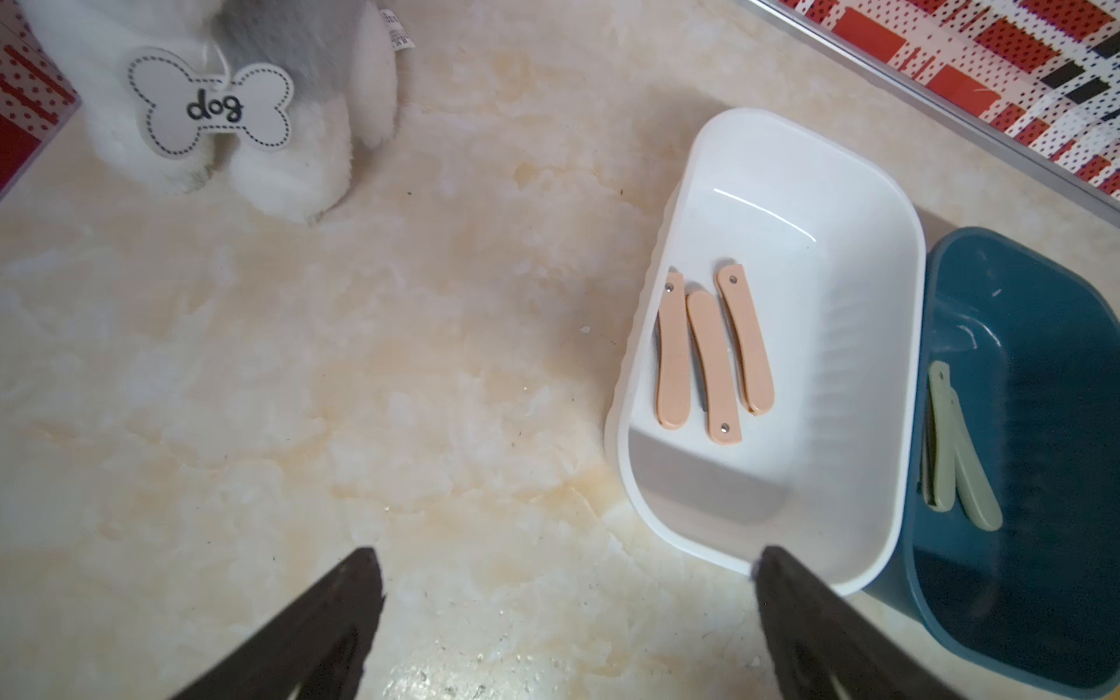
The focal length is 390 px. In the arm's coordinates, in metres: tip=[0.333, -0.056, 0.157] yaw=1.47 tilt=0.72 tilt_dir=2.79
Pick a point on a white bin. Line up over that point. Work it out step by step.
White bin: pixel (861, 363)
Where the gripper would land: (513, 493)
Error right in the picture ≈ 0.223 m
Error up in the picture ≈ 0.074 m
Picture right, in the arm's axes = (cos(yaw), sin(yaw)) = (cos(1.47), sin(1.47)) = (0.101, 0.995)
Picture up, in the arm's axes = (-sin(yaw), cos(yaw)) = (-0.995, 0.101)
Move = error right * picture right + error up * picture up = 0.223 * (0.101, 0.995) + 0.074 * (-0.995, 0.101) = (-0.051, 0.229) m
New position = tip + move = (0.333, -0.056) + (-0.051, 0.229) = (0.282, 0.173) m
Length of the move = sqrt((-0.051)^2 + 0.229^2) = 0.235 m
Lined up before moving (within 0.02 m)? 0.235 >= 0.02, so no
